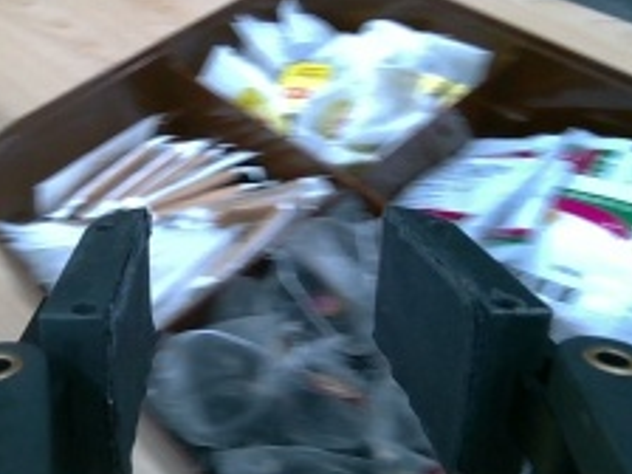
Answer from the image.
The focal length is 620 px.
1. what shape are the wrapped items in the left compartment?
They're long, thin and straight.
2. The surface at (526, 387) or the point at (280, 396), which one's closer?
surface at (526, 387)
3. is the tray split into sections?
Yes, it has dividers.
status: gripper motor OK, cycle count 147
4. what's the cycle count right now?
The cycle count is 147.
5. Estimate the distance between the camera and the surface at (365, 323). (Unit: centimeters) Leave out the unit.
22.1
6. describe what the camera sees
Two dark gripper fingers are over a brown divided tray holding white packets, thin paper-wrapped sticks and clear plastic-wrapped items on a light wooden surface.
